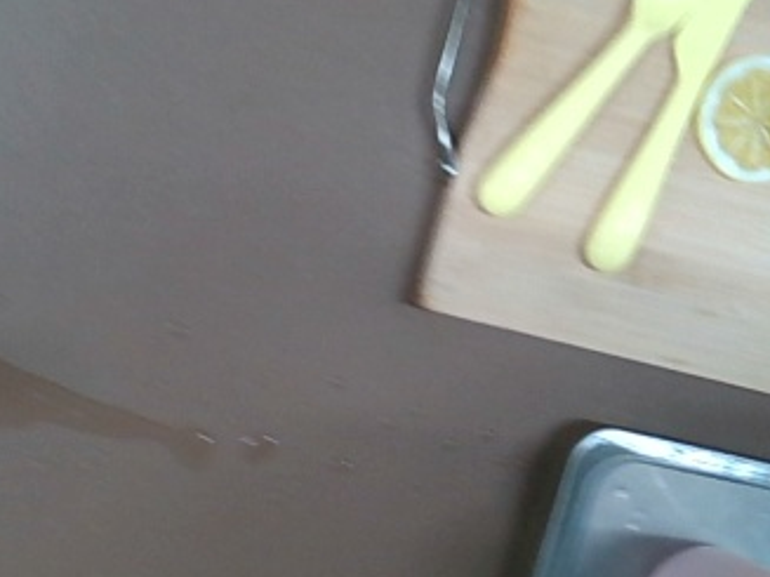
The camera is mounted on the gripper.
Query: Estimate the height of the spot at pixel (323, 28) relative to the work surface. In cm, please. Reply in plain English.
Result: It's 0.0 cm up.
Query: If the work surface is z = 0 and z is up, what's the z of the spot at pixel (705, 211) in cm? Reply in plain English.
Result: Its height is 1.5 cm.
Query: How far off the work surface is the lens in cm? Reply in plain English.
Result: It's 42.8 cm up.
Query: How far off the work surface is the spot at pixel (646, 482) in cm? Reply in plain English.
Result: It's 3.9 cm up.
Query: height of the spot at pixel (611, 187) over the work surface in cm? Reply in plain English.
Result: Its height is 1.6 cm.
